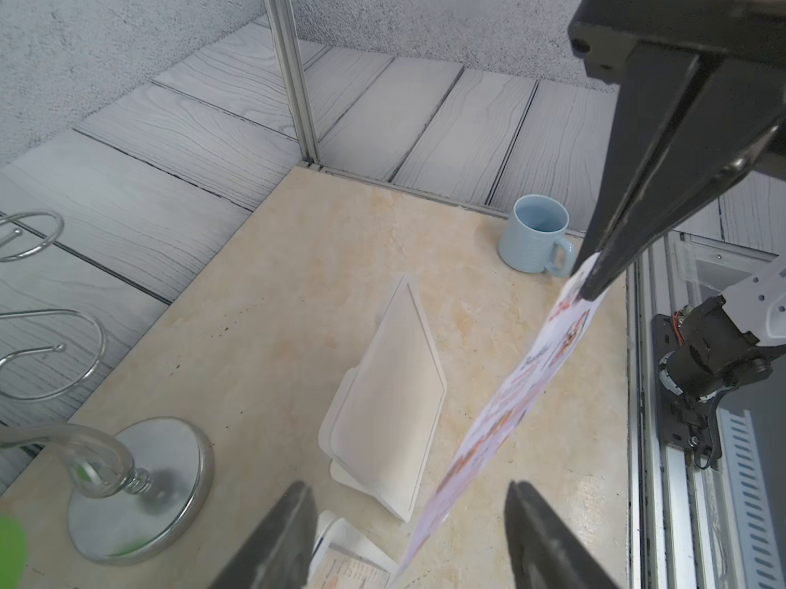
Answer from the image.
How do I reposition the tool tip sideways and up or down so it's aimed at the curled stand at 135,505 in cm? left by 29 centimetres / down by 28 centimetres
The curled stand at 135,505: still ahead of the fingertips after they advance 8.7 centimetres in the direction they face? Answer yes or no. yes
